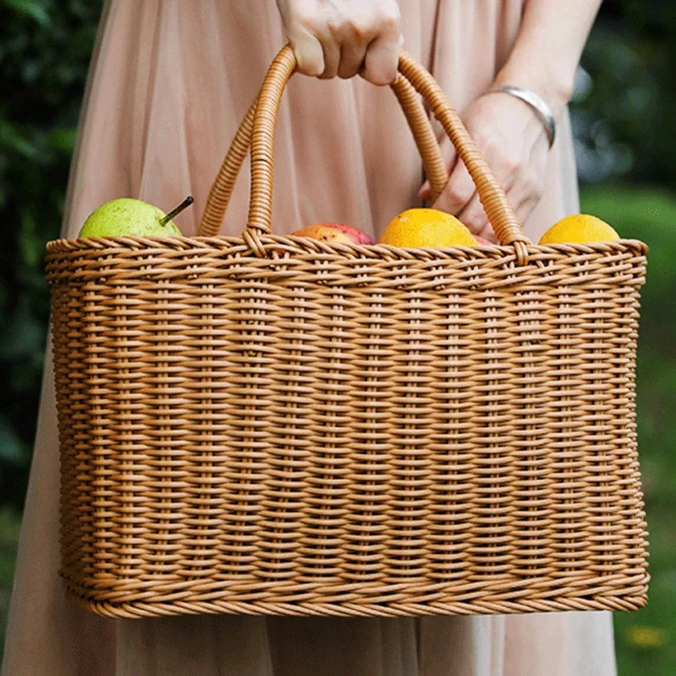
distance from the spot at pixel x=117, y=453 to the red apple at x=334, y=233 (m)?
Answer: Roughly 0.211 m in a straight line.
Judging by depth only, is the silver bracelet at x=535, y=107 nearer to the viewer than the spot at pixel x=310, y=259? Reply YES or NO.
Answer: NO
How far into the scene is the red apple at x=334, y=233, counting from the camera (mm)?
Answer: Estimated at 1155 mm.
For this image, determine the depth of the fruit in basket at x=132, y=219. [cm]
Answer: It's 114.8 cm away.
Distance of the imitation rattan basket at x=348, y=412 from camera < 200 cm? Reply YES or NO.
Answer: YES
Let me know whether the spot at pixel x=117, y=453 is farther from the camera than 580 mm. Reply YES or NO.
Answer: YES
